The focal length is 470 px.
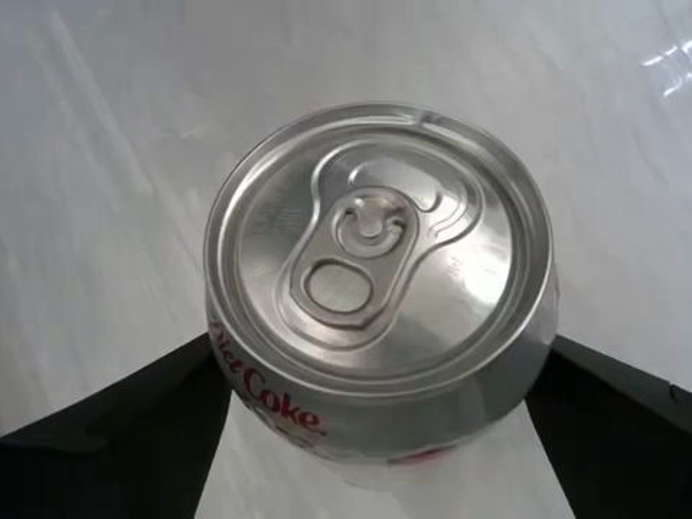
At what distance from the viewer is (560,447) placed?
3.49 inches

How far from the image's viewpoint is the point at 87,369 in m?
0.205

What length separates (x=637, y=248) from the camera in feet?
0.640

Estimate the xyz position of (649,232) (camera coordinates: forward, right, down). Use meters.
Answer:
(0.196, 0.125, -0.011)

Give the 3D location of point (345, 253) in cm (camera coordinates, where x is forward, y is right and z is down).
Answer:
(8.4, 0.0, -0.1)

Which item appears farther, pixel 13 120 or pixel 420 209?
pixel 13 120

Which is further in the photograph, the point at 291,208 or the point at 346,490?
the point at 346,490

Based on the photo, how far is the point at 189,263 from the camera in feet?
0.690

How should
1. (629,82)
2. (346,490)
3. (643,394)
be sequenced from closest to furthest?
(643,394) → (346,490) → (629,82)

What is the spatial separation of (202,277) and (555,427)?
160mm

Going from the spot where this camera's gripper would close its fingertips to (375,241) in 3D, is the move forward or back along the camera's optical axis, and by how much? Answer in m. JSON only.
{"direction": "back", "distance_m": 0.025}

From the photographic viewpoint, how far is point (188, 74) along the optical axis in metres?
0.228

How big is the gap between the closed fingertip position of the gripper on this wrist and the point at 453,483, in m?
0.108

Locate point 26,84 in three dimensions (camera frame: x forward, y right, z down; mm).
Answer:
(235, -167, -92)

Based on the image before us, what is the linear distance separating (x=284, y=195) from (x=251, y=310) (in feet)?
0.076

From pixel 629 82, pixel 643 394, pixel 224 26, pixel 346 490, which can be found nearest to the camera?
pixel 643 394

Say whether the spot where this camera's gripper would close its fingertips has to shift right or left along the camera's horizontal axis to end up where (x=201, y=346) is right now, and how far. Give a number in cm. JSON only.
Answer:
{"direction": "left", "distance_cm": 3.4}

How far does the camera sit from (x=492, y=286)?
0.081 metres

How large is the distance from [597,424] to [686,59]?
202 mm

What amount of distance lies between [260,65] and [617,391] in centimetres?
20.8

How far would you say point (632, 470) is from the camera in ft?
0.233

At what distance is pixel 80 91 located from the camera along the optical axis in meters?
0.231

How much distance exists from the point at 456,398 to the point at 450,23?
0.198 meters

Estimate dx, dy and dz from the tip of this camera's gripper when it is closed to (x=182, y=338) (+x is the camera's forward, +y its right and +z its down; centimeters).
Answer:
(9.5, -7.9, 1.5)

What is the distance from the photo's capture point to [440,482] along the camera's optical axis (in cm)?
18.5

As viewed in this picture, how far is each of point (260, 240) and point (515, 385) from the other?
0.052 meters
